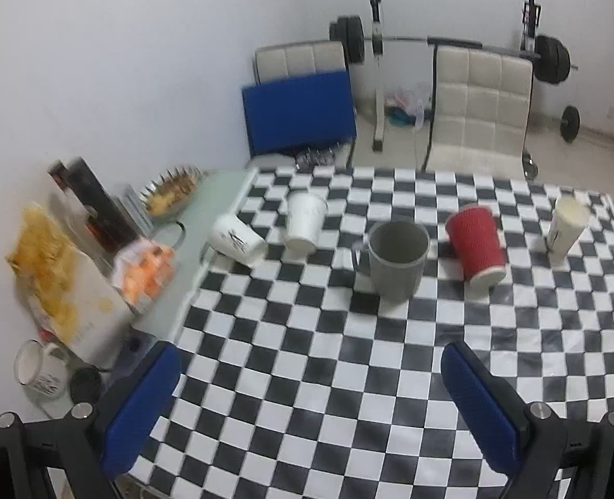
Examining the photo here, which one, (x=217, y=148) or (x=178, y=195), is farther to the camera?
(x=217, y=148)

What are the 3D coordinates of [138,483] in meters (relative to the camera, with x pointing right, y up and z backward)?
(-0.249, -0.343, -0.321)

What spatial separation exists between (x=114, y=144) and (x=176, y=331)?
0.458 meters

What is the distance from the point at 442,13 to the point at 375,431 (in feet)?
7.260

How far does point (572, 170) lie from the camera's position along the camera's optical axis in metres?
1.513

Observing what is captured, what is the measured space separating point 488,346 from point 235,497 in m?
0.394

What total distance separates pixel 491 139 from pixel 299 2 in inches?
57.25

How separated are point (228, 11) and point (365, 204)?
95.3cm

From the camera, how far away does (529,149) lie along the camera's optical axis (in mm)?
1688

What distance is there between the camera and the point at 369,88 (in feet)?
6.904

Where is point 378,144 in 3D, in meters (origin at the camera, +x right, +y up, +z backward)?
(0.445, 0.658, -1.879)

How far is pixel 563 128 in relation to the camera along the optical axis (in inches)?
67.66

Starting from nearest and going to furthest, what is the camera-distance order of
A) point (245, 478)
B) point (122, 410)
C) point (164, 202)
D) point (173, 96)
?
point (122, 410), point (245, 478), point (164, 202), point (173, 96)

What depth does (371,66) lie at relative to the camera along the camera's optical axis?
6.384 ft

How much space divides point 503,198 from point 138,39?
915 millimetres

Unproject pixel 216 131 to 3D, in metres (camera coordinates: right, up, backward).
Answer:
(-0.316, 0.409, -1.018)

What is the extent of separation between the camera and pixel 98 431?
6.1cm

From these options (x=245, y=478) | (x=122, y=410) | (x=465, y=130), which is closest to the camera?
(x=122, y=410)

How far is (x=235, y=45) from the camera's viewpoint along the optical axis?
1016 millimetres

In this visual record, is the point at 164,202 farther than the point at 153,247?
Yes

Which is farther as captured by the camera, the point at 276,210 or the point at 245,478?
the point at 276,210

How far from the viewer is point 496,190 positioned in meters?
0.555

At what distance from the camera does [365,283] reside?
481 mm
